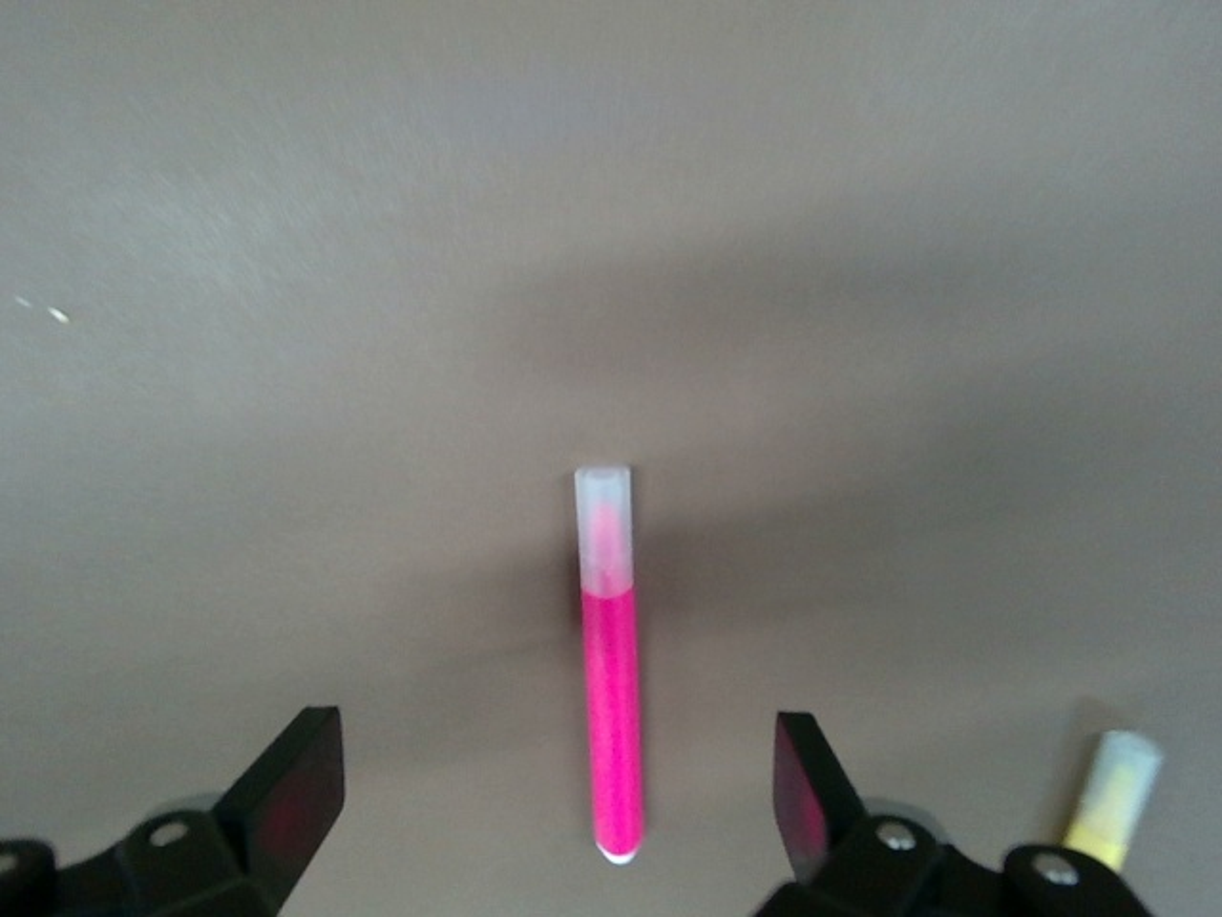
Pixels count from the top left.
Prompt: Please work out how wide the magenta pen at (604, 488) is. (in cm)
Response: about 1.6 cm

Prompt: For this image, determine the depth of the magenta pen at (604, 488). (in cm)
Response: about 21.0 cm

